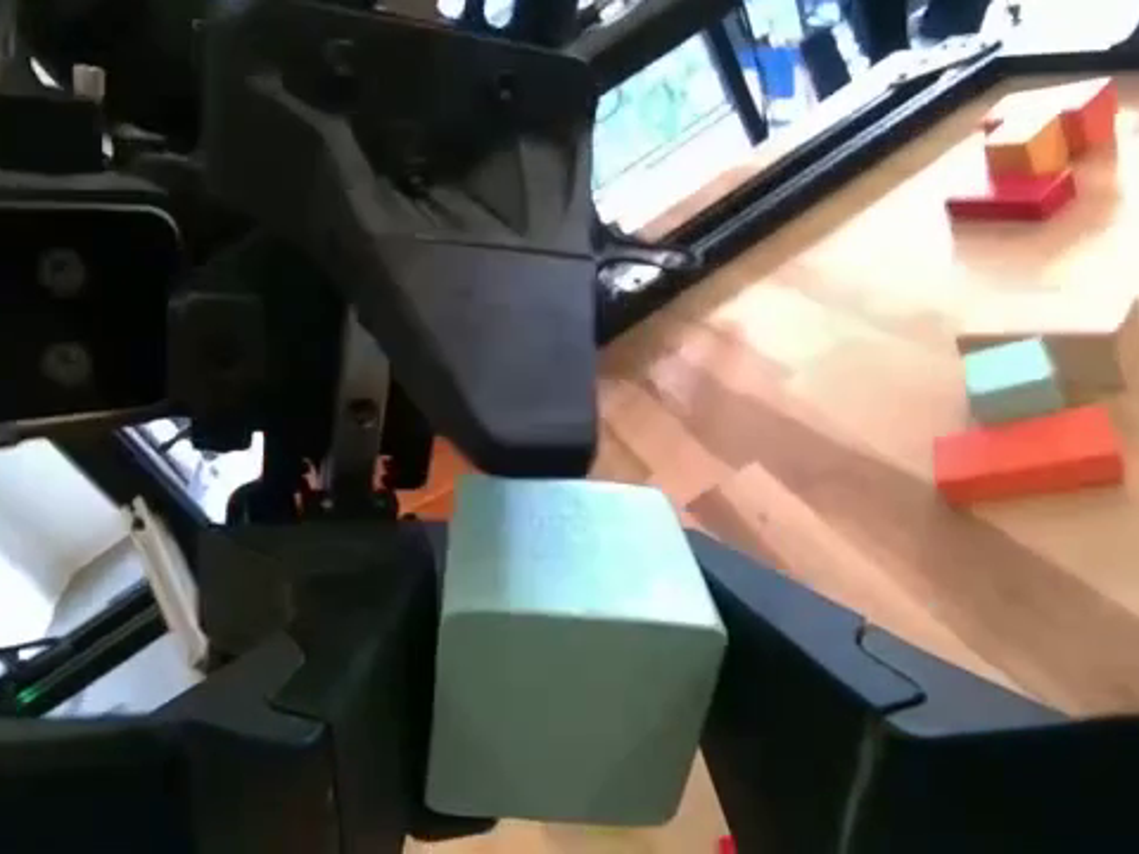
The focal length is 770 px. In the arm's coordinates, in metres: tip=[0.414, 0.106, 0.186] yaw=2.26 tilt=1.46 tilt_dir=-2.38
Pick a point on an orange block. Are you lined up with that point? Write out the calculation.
Orange block: pixel (1054, 451)
Spot straight below the gripper: (561, 558)
Error right in the picture ≈ 0.134 m
Error up in the picture ≈ 0.170 m
Picture right, in the arm's axes = (cos(yaw), sin(yaw)) = (cos(2.26), sin(2.26)) = (-0.636, 0.772)
Picture up, in the arm's axes = (-sin(yaw), cos(yaw)) = (-0.772, -0.636)
Move = error right * picture right + error up * picture up = 0.134 * (-0.636, 0.772) + 0.170 * (-0.772, -0.636) = (-0.216, -0.005) m
Target = tip + move = (0.414, 0.106) + (-0.216, -0.005) = (0.198, 0.101) m
Distance to move = sqrt((-0.216)^2 + (-0.005)^2) = 0.216 m
Lined up (within 0.02 m)? 0.216 >= 0.02, so no
